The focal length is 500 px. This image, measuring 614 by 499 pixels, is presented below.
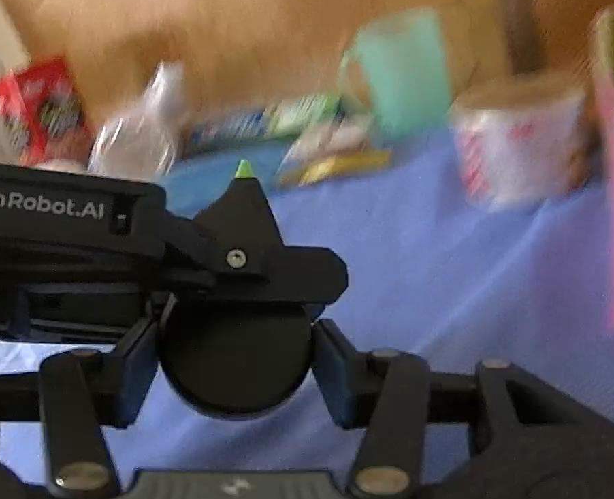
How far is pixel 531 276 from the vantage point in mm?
225

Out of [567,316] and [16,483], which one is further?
[567,316]

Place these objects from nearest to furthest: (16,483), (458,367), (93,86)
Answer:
(16,483) → (458,367) → (93,86)

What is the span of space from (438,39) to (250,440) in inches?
15.48

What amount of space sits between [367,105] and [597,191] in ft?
0.902

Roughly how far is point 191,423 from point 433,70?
1.248ft

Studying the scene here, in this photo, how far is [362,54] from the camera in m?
0.452

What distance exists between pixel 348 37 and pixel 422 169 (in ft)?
0.841

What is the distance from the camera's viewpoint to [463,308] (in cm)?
22.4

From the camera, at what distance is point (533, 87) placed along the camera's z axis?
0.297 meters

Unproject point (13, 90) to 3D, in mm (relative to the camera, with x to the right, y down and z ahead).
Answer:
(-368, -198, 537)

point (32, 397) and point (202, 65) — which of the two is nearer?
point (32, 397)

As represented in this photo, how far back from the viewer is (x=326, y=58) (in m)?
0.574

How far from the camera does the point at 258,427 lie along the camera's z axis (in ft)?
0.653

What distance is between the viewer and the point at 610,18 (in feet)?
1.101

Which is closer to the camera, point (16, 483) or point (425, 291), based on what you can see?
point (16, 483)

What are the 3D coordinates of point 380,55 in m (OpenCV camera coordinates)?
(0.072, -0.178, 0.444)

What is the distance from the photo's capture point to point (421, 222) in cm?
30.6

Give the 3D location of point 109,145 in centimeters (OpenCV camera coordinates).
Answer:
(-22.4, -11.9, 53.8)

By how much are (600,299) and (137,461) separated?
213 mm

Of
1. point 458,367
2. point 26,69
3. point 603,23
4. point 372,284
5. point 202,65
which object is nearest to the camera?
point 458,367

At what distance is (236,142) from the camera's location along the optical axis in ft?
1.898

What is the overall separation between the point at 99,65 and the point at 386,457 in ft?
2.565
